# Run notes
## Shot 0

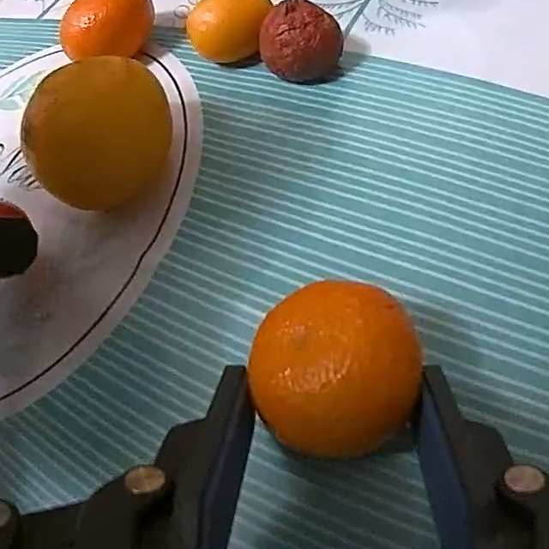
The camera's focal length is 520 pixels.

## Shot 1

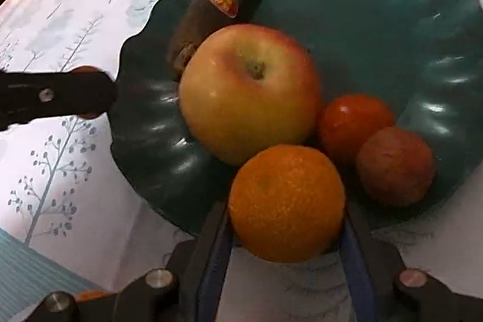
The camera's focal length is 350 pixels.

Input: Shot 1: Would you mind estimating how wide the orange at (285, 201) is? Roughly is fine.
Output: 0.04 m
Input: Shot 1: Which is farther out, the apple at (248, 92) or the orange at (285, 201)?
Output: the apple
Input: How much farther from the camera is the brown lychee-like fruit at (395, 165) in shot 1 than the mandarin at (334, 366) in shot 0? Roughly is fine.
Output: 0.03 m
